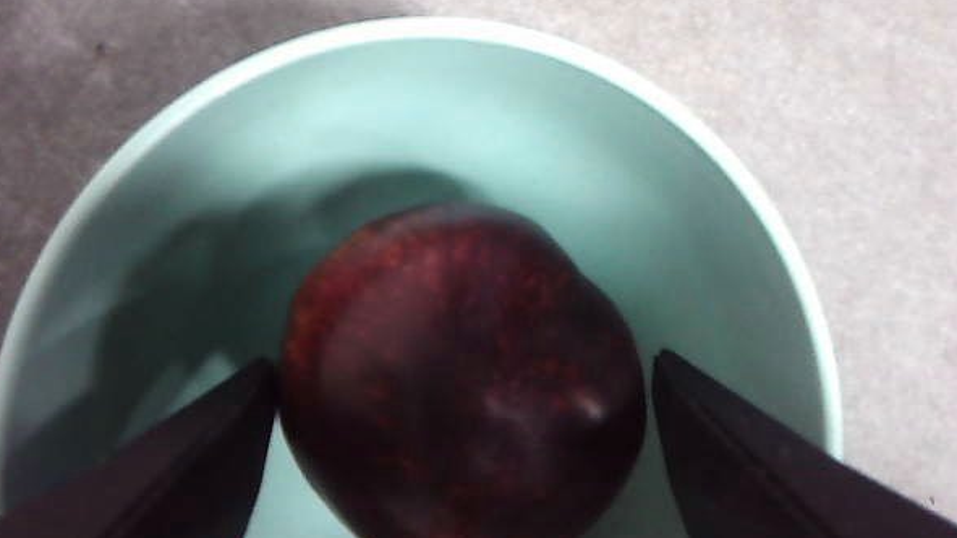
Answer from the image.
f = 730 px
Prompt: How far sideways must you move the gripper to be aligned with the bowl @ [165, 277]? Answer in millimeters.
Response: 53 mm to the left or so.

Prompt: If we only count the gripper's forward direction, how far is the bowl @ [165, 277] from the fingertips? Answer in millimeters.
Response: It's 9 mm.

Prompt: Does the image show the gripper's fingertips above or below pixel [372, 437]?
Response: The gripper's fingertips appear above pixel [372, 437] in the image.

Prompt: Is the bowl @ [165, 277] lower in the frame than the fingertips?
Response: No.

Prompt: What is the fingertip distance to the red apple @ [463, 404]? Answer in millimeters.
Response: 28 mm.

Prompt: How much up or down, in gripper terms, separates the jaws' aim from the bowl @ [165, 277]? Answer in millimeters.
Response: Roughly 13 mm up.

